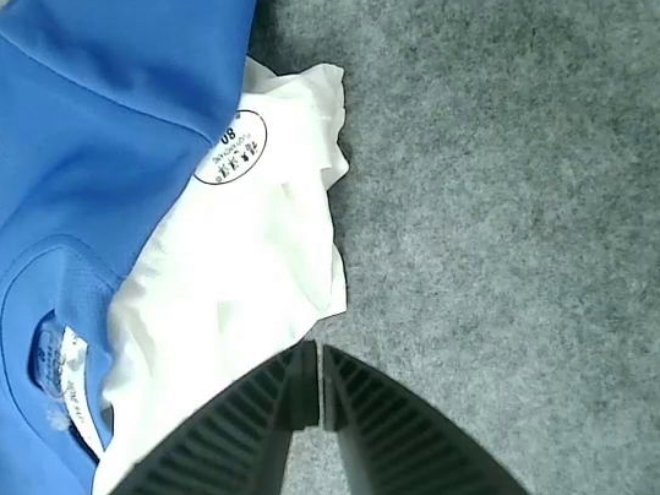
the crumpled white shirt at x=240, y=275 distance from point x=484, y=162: 10.2 centimeters.
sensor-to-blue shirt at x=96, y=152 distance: 19.4 centimeters.
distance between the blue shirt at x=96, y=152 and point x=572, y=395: 21.3 centimeters.
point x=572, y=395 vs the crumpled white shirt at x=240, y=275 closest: The crumpled white shirt at x=240, y=275.
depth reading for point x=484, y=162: 21.5 centimeters.
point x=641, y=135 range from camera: 20.8 centimeters.
